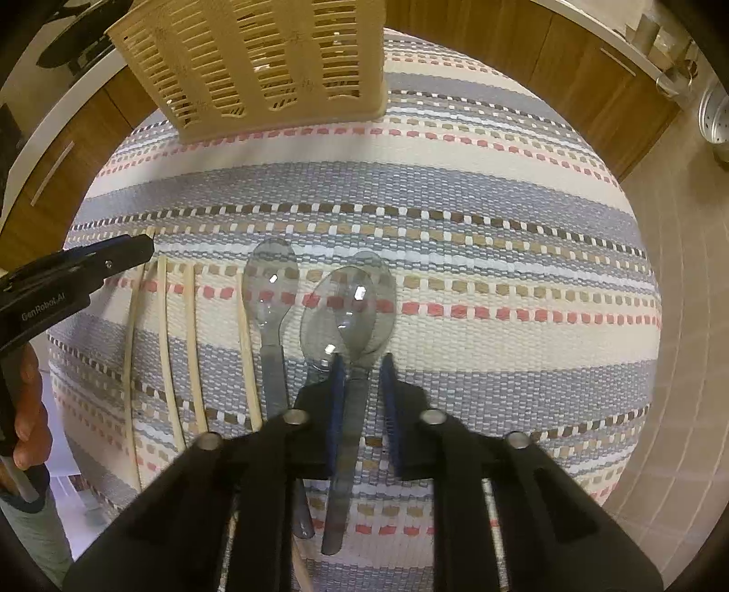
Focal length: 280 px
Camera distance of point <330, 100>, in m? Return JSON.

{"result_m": 0.161}

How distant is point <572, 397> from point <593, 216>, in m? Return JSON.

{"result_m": 0.134}

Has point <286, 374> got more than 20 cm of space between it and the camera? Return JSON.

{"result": false}

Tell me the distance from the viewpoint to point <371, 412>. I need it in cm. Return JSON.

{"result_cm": 12.9}

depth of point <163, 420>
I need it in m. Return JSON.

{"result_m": 0.129}

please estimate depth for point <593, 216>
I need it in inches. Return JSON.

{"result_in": 6.0}

